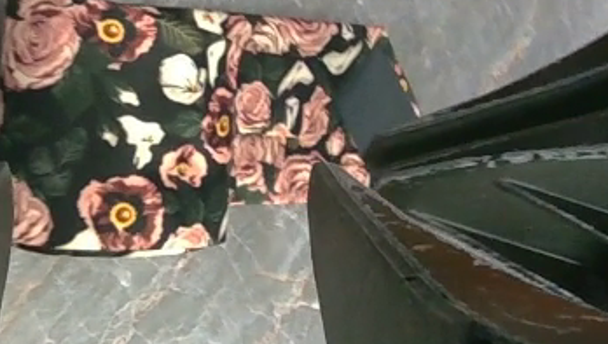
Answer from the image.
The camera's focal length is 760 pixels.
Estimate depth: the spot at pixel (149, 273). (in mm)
About 259 mm from the camera.
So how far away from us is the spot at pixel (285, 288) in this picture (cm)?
Its depth is about 31.4 cm.
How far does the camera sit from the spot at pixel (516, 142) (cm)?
Maybe 21.9 cm.
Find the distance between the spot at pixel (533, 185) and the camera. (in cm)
It's about 22.6 cm away.
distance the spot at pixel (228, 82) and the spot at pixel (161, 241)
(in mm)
Roughly 50 mm in a straight line.
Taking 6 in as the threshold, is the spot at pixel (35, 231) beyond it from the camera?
Yes.
